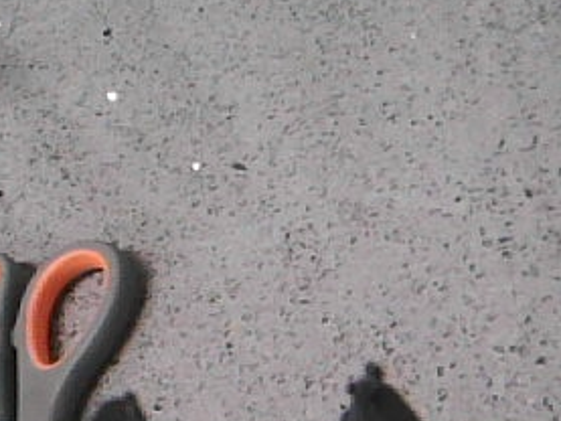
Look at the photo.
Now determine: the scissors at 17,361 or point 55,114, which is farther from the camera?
point 55,114
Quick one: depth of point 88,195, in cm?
36.1 cm
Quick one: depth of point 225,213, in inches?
12.8 in
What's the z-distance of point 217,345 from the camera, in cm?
29.4 cm
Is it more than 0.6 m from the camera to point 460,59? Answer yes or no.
no
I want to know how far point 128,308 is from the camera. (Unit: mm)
311 mm
